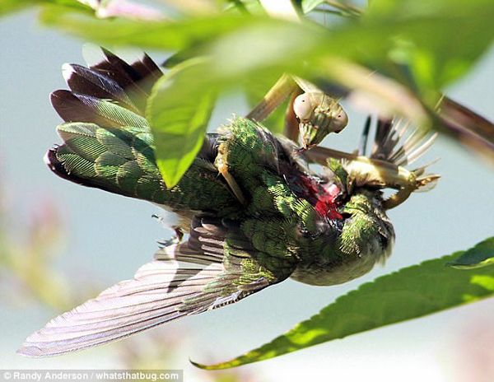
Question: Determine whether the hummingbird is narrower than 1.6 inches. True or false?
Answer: true

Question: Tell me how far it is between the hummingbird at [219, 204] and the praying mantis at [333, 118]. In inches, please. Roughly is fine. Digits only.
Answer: 1

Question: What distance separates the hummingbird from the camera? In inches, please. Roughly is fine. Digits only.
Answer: 8

